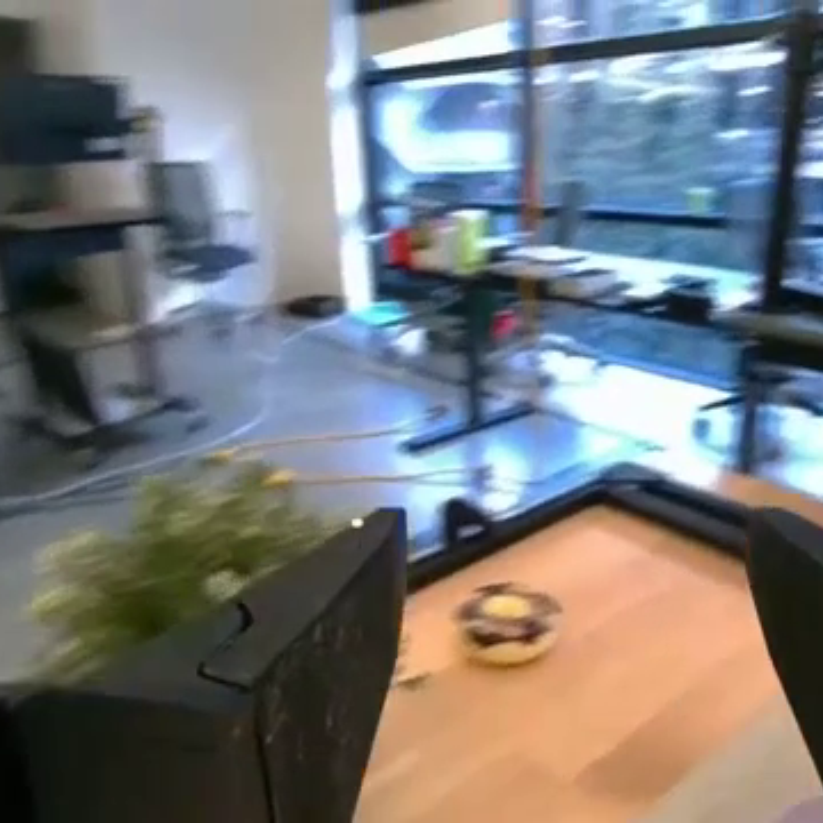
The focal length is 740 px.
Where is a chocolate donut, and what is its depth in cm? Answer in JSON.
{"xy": [508, 622], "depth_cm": 60.2}
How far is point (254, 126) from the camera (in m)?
5.019
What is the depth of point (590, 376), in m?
4.046
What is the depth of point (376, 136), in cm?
532.0
